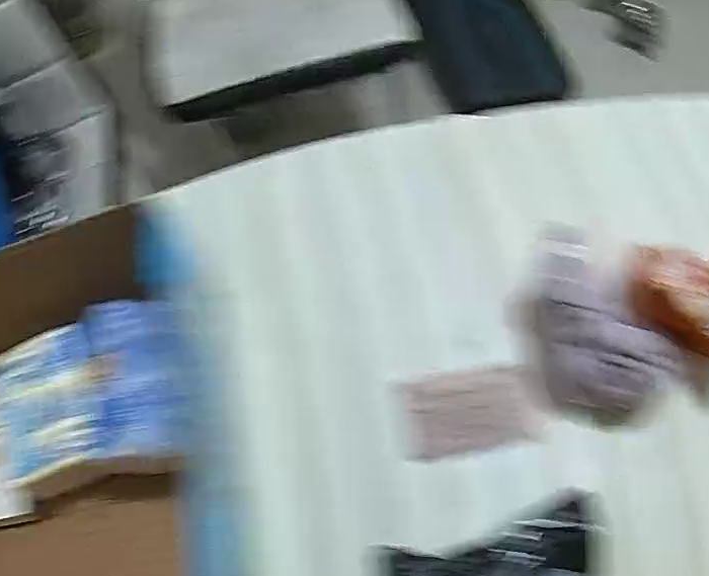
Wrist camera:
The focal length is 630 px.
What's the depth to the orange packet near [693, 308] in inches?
12.9 inches
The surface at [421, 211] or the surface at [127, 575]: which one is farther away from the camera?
the surface at [421, 211]
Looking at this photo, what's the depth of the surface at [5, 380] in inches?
13.3 inches
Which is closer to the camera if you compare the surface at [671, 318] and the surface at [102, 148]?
the surface at [671, 318]
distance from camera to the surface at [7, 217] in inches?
32.0 inches
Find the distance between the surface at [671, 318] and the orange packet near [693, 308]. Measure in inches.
0.6 inches
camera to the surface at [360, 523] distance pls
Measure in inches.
12.9 inches
